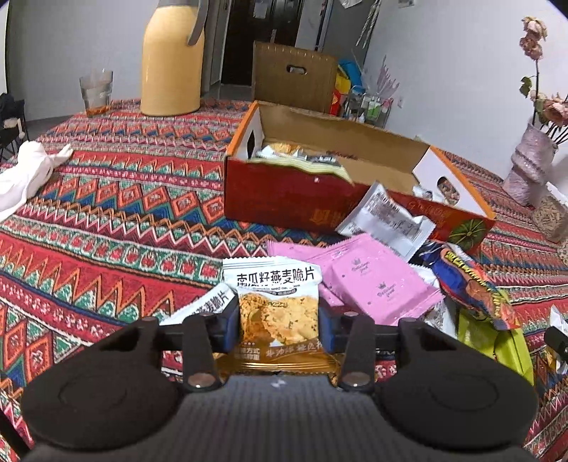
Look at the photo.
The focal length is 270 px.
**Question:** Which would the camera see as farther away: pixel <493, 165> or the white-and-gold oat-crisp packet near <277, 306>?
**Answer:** pixel <493, 165>

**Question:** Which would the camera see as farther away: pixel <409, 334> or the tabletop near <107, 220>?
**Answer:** the tabletop near <107, 220>

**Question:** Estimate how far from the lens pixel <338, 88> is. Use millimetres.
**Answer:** around 2301 millimetres

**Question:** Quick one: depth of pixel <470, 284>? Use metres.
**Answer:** around 0.183 metres

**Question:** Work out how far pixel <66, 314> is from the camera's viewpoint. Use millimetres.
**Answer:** around 155 millimetres

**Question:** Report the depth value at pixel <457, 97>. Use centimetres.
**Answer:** around 102.4 centimetres

